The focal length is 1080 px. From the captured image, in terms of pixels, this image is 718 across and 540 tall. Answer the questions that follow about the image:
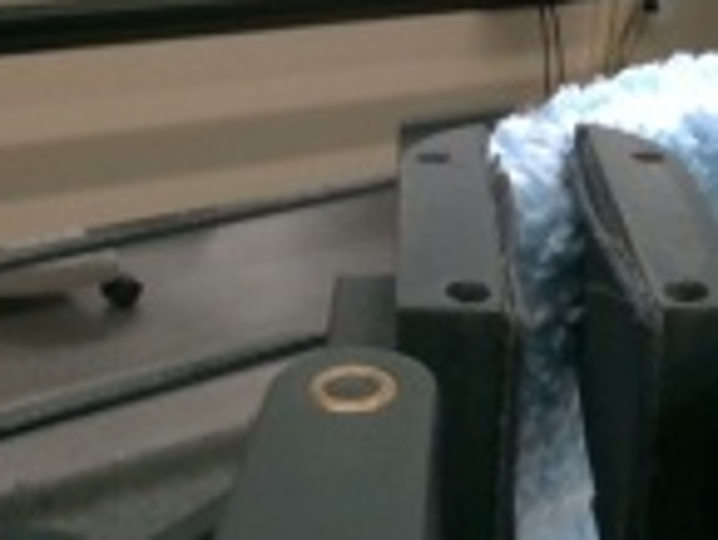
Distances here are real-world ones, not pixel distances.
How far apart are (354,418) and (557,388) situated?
33 millimetres

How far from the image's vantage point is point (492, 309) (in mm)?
80

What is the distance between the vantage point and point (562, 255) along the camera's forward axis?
9.8cm

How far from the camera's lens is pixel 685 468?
78 mm

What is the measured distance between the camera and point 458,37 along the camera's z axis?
159.9cm

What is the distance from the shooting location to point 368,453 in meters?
0.067

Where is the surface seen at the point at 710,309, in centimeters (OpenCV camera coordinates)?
(2.4, 0.3, 7.4)

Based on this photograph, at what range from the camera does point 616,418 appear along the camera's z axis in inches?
3.31

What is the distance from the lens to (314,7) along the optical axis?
1.110m

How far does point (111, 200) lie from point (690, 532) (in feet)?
4.681

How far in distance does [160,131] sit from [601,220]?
1.394 metres

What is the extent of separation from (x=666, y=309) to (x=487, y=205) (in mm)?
23

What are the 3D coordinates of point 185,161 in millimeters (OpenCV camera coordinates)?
(-235, -151, 1483)

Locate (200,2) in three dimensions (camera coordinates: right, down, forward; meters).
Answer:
(-0.154, -0.262, 1.042)

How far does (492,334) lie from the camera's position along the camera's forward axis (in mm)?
81

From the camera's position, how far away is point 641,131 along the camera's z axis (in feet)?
0.355
